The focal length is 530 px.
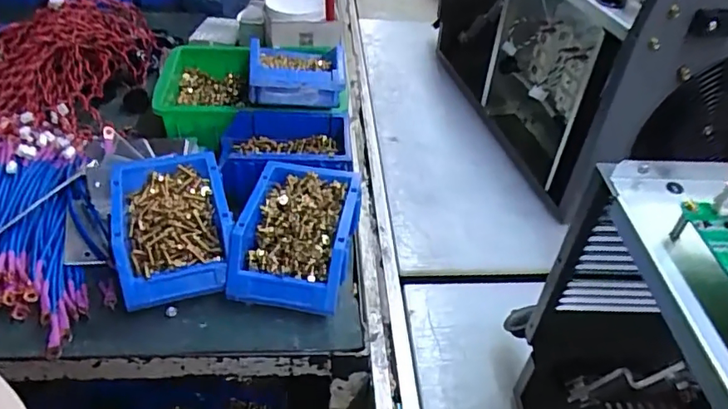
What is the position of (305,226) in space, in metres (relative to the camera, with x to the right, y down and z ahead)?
(-0.057, 0.022, 0.514)

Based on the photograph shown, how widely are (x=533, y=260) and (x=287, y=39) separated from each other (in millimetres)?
464

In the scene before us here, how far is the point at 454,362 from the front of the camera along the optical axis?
510 millimetres

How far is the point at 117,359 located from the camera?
0.466 meters

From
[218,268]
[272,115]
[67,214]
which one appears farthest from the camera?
[272,115]

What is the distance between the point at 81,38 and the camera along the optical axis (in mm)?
691

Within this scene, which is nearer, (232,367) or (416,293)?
(232,367)

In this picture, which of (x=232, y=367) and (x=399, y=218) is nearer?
(x=232, y=367)

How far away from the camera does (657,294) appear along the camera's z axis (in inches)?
15.52

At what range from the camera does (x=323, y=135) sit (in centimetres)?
64.4

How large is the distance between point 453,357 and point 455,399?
45mm

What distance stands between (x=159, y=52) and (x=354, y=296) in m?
0.515

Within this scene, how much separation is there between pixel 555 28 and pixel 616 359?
441 mm

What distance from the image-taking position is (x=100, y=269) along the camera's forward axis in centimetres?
53.3

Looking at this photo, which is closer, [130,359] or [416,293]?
[130,359]

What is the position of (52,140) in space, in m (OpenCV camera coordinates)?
(-0.374, -0.077, 0.632)

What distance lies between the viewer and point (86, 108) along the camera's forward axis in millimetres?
690

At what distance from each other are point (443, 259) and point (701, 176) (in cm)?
31.6

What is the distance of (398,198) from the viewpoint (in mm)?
678

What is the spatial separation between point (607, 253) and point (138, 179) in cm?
44.2

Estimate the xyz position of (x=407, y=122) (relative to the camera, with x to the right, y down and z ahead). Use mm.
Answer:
(68, -127, 817)

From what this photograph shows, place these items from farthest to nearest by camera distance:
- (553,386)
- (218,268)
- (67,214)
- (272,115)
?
(272,115) → (67,214) → (218,268) → (553,386)

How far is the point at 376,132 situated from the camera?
2.519 feet
